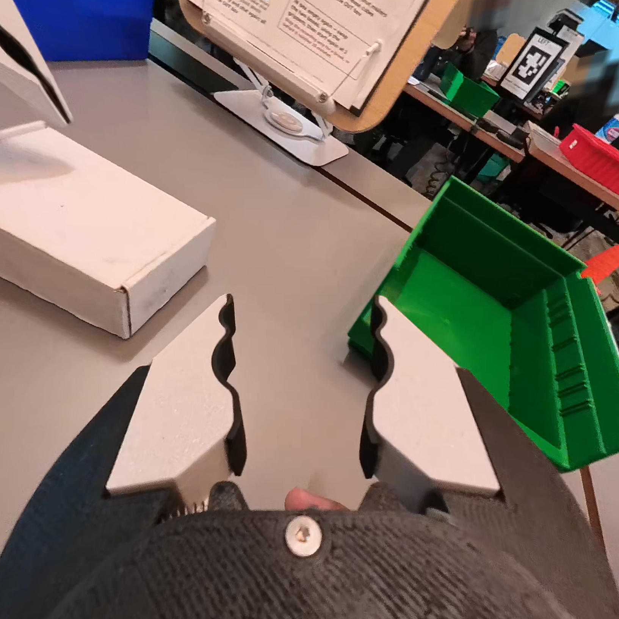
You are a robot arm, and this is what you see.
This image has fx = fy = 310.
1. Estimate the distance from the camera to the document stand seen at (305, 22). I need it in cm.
about 41.1 cm
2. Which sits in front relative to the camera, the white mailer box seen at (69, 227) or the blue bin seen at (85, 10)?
the white mailer box
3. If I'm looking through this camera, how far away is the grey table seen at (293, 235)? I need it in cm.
about 38.1 cm
